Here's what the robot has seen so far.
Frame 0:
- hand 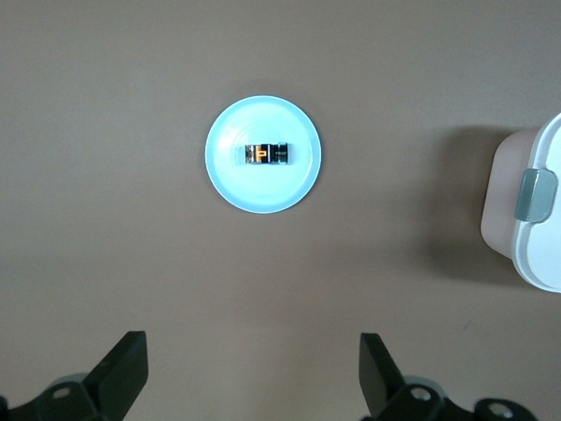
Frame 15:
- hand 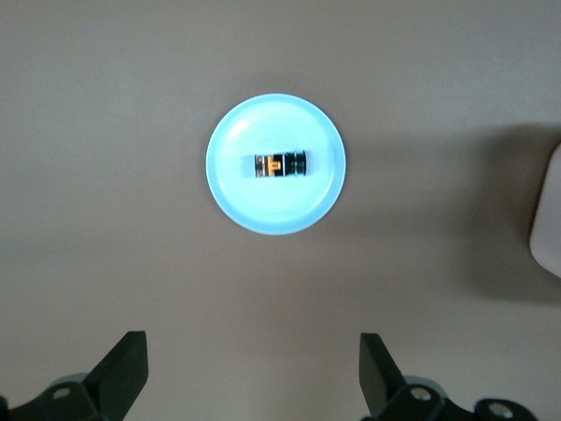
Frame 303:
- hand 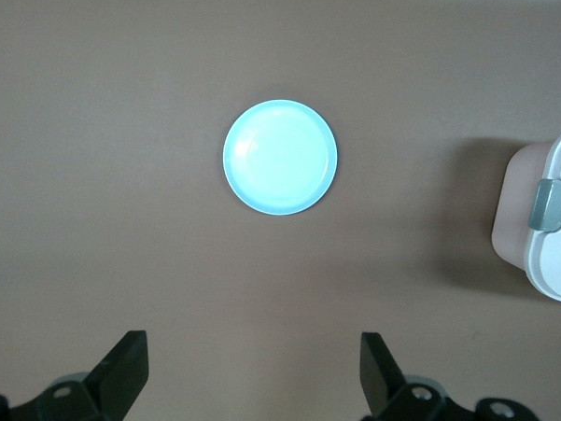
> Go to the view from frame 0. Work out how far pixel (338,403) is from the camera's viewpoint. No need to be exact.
652 millimeters
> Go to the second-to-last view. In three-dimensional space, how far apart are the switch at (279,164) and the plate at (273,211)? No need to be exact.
75 millimeters
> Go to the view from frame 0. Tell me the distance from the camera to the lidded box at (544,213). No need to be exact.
444 millimeters
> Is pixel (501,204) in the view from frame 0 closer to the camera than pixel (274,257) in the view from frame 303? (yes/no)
yes
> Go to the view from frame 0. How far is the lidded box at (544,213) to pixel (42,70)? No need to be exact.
763 millimeters
